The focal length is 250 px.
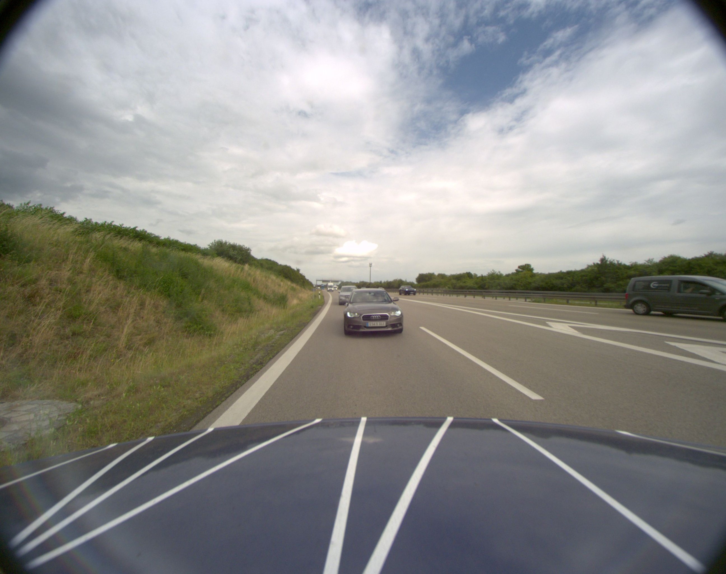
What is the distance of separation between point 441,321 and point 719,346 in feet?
24.3

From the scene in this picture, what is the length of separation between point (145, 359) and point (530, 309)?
18.7 metres

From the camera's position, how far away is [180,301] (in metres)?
10.2

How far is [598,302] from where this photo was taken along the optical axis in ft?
43.7

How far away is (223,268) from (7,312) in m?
18.4

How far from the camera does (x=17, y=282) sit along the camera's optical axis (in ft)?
21.0

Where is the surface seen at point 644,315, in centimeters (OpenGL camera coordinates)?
(1262, -116, -1149)

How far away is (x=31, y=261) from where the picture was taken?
718 centimetres

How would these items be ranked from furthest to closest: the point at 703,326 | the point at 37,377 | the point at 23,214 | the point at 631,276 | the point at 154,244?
the point at 631,276 > the point at 154,244 > the point at 23,214 > the point at 703,326 > the point at 37,377

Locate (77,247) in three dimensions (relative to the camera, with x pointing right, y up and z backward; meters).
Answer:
(-11.28, 1.65, -10.03)

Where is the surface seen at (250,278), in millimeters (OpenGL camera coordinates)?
(-11552, 1120, -25782)

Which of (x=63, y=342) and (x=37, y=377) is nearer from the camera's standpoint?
(x=37, y=377)

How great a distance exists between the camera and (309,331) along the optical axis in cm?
974

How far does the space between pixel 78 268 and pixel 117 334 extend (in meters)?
3.53

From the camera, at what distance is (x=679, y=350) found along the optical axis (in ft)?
19.4

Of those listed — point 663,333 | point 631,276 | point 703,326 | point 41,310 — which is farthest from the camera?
point 631,276

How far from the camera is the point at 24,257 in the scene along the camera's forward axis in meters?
7.35

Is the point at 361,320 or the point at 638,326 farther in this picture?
the point at 638,326

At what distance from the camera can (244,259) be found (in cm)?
5214

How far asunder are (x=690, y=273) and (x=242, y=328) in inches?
1744

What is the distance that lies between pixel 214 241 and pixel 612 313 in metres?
55.4

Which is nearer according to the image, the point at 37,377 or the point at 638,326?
the point at 37,377

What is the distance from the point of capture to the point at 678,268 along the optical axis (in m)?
28.7
